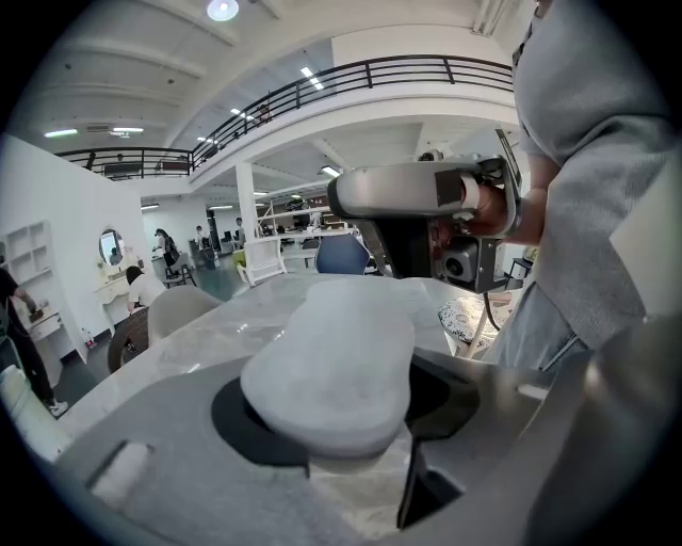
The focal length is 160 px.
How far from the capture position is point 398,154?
358.1 centimetres

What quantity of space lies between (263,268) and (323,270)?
42.39 inches

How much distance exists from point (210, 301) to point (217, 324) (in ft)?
1.125

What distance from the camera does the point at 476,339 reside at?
0.543 meters

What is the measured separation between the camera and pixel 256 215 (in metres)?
3.196

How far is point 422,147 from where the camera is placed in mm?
2925

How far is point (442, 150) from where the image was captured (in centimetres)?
309.9

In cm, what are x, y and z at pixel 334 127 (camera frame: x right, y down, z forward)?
(-14.8, -212.4, 199.1)

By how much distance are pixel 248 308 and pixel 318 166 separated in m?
4.989

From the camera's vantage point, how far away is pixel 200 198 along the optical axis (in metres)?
4.238

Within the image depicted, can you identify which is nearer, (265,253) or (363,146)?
(265,253)

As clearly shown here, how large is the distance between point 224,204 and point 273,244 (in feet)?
17.220

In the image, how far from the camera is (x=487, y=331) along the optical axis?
597 millimetres

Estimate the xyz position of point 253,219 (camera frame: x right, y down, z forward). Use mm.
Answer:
(-1941, -1020, 3098)

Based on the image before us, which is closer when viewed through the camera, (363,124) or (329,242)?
(329,242)

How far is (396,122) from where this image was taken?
1.837 meters

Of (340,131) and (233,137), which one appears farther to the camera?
(233,137)
